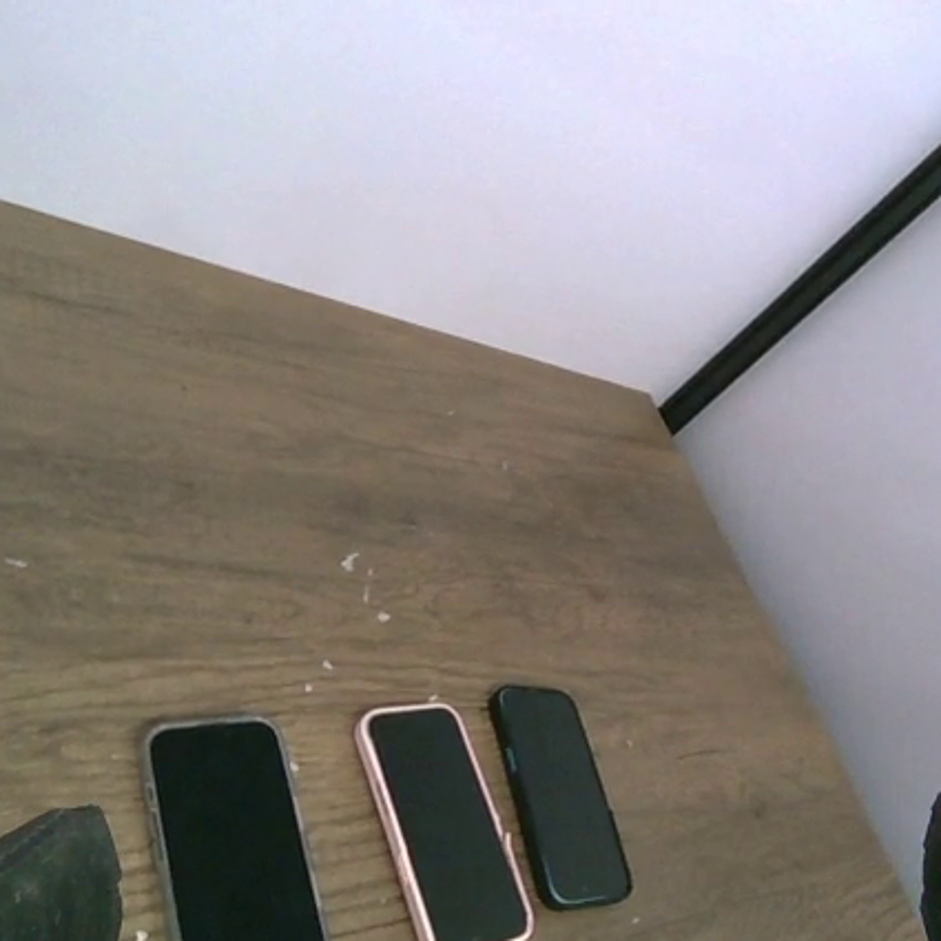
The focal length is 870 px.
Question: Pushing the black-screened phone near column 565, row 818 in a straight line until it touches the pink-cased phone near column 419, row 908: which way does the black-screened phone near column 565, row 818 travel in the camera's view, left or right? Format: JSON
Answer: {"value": "left"}

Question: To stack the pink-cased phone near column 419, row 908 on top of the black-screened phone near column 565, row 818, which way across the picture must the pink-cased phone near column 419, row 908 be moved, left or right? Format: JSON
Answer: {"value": "right"}

